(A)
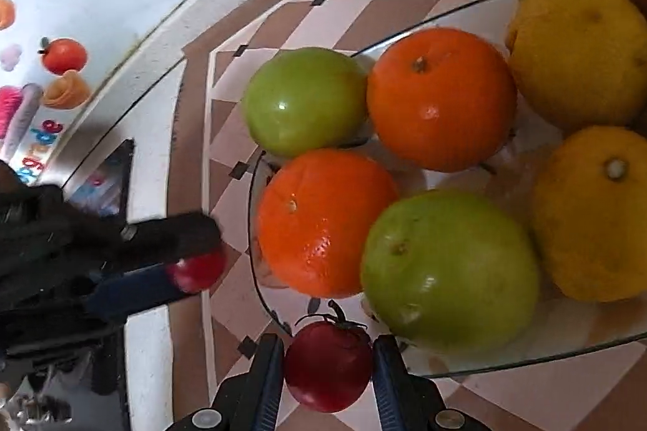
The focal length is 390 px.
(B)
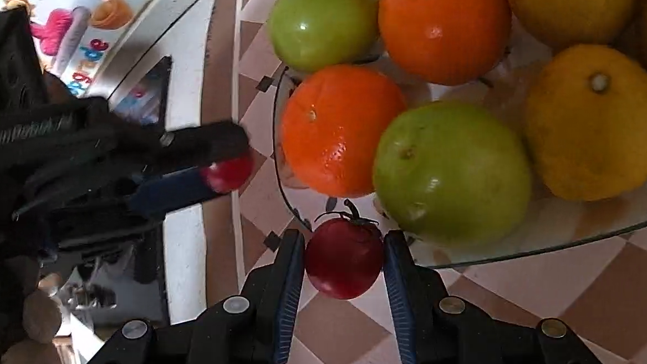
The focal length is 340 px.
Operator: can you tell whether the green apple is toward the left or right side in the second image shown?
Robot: right
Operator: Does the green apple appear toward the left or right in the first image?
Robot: right
